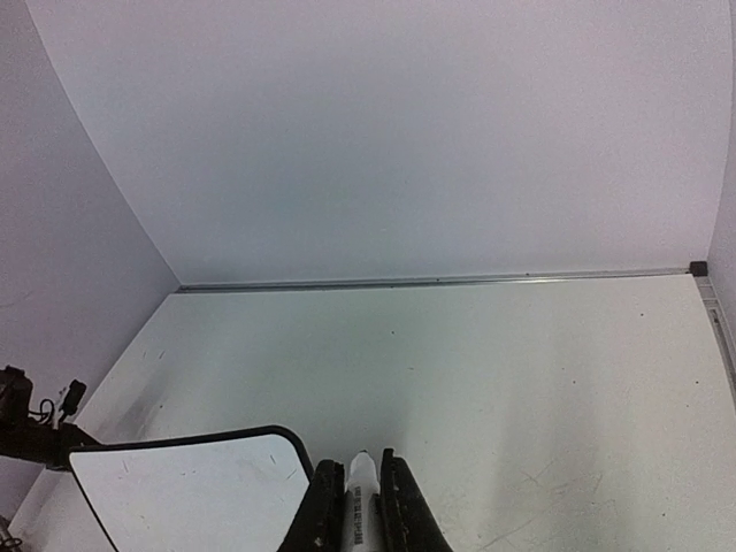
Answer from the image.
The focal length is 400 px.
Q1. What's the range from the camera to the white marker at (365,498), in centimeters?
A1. 7.9 cm

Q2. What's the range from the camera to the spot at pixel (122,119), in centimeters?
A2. 67.4 cm

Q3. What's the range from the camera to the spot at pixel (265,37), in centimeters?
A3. 48.8 cm

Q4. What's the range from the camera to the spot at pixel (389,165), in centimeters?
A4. 56.8 cm

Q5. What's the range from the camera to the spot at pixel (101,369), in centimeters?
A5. 76.2 cm

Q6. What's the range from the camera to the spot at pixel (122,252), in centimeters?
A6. 83.6 cm

